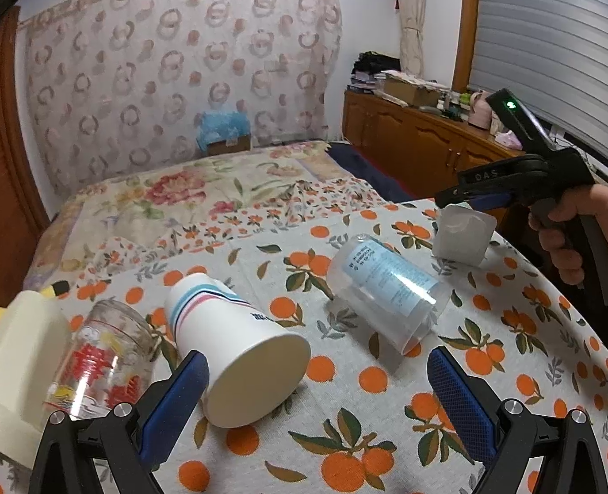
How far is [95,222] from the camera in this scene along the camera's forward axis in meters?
0.782

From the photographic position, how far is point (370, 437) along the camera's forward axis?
0.134 meters

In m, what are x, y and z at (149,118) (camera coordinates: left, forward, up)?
(1.068, 1.513, 0.909)

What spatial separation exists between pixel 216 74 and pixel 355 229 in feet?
6.070

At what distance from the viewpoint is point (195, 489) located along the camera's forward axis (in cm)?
10.2

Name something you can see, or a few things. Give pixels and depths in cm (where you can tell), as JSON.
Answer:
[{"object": "clear plastic cup", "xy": [385, 291]}, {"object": "white paper cup", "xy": [239, 350], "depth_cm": 11.2}, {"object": "cream plastic container", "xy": [14, 362]}, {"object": "glass jar", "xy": [102, 358]}]

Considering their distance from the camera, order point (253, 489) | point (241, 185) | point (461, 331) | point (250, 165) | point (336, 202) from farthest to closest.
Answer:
point (250, 165)
point (241, 185)
point (336, 202)
point (461, 331)
point (253, 489)

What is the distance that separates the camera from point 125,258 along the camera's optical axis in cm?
63.1

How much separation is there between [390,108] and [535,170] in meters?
1.720

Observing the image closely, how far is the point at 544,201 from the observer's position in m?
0.173

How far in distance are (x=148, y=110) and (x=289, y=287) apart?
1910mm

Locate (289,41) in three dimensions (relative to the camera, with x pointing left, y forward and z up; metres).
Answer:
(0.125, 1.549, 1.492)

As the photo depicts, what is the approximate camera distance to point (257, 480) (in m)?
0.112

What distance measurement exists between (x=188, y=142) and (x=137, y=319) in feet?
6.334

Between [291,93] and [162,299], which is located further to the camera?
[291,93]

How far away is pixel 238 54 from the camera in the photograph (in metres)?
1.511

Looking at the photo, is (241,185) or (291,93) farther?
(291,93)

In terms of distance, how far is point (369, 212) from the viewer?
0.338m
